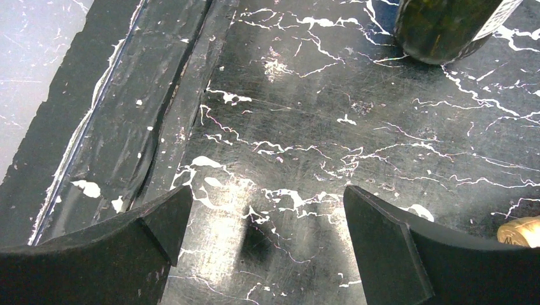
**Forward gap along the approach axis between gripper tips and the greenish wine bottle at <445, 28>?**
11.2cm

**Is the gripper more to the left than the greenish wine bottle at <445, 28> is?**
Yes

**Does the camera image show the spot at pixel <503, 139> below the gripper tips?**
No

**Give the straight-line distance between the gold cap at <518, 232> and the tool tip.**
15.4cm

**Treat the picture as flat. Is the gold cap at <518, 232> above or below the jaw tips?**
Below

